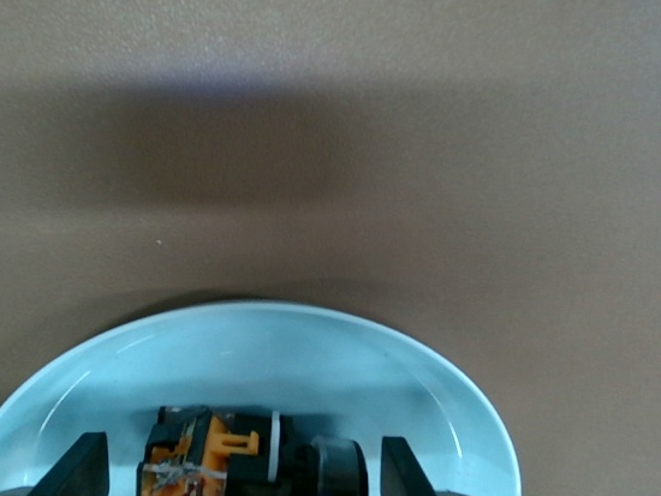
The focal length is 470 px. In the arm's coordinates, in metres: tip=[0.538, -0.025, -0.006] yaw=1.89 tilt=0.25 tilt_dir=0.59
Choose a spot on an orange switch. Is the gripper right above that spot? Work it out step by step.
Orange switch: at (234, 494)
Spot straight below the gripper: (248, 447)
Error right in the image ≈ -0.004 m
Error up in the image ≈ 0.011 m, after correcting for the viewing angle (in raw pixels, the point is below the landing spot)
Image right, in the arm's axes = (cos(yaw), sin(yaw)) = (cos(1.89), sin(1.89)) = (-0.314, 0.949)
Image up, in the arm's axes = (-sin(yaw), cos(yaw)) = (-0.949, -0.314)
Move = error right × image right + error up × image up = -0.004 × (-0.314, 0.949) + 0.011 × (-0.949, -0.314) = (-0.009, -0.007) m
Goal = tip + move = (0.538, -0.025) + (-0.009, -0.007) = (0.529, -0.032) m
Distance to move = √((-0.009)² + (-0.007)²) = 0.011 m
Lined up (within 0.02 m)? 0.011 < 0.02, so yes
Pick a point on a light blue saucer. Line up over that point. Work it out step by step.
Light blue saucer: at (254, 362)
Spot straight below the gripper: (248, 447)
Error right in the image ≈ 0.003 m
Error up in the image ≈ 0.036 m
Image right, in the arm's axes = (cos(yaw), sin(yaw)) = (cos(1.89), sin(1.89)) = (-0.314, 0.949)
Image up, in the arm's axes = (-sin(yaw), cos(yaw)) = (-0.949, -0.314)
Move = error right × image right + error up × image up = 0.003 × (-0.314, 0.949) + 0.036 × (-0.949, -0.314) = (-0.035, -0.008) m
Goal = tip + move = (0.538, -0.025) + (-0.035, -0.008) = (0.503, -0.033) m
Distance to move = √((-0.035)² + (-0.008)²) = 0.036 m
Already lined up (within 0.02 m)? 0.036 ≥ 0.02, so no
